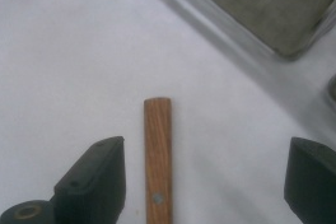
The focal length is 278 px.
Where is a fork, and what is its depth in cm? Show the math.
Location: (158, 189)
Opposite edges: (146, 192), (171, 192)
Span in pixels = 171 − 146 = 25 px
Real span ≈ 1.4 cm
Depth = focal length × real span ÷ span in pixels = 278 × 1.4 ÷ 25 = 15.6 cm
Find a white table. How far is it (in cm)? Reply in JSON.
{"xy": [6, 60], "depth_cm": 20.1}
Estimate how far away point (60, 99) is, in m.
0.189
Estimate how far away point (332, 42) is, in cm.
17.8
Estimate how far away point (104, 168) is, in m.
0.080
